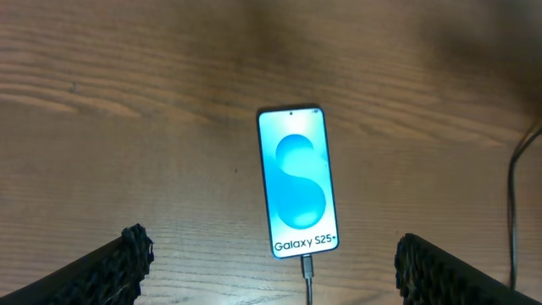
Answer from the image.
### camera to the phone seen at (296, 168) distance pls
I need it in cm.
Maybe 29.7 cm.

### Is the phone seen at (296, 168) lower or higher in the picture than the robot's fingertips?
In the picture, the phone seen at (296, 168) appears higher than the robot's fingertips.

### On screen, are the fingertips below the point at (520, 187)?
Yes.

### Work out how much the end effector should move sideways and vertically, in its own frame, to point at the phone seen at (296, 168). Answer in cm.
Move 2.6 cm to the right and 7.3 cm down.

